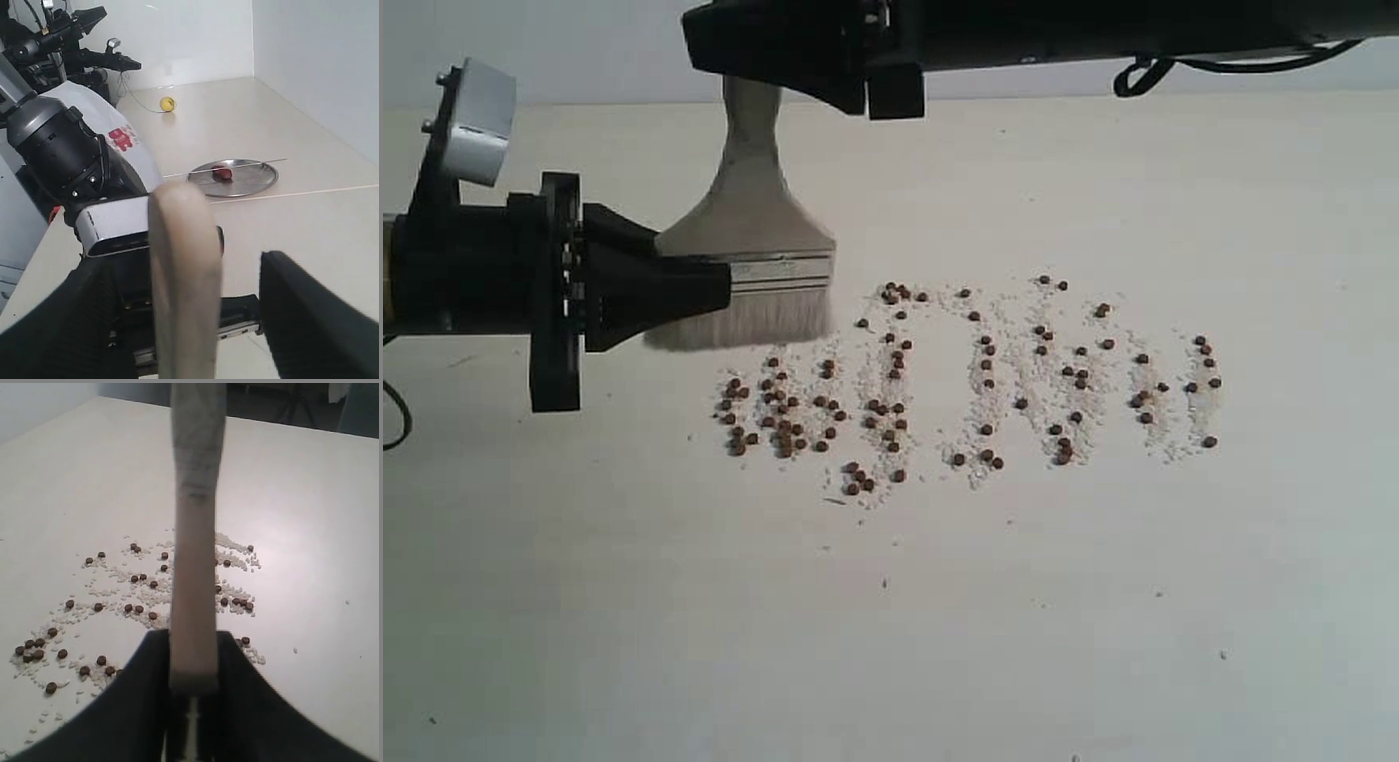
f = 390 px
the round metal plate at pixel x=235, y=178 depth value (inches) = 34.2
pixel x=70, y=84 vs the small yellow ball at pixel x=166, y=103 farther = small yellow ball at pixel x=166, y=103
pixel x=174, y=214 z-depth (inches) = 2.9
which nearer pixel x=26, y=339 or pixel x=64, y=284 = pixel x=26, y=339
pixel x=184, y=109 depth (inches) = 58.7
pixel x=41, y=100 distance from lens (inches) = 13.3
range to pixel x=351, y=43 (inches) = 35.0
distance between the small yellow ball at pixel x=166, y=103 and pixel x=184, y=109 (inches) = 2.9
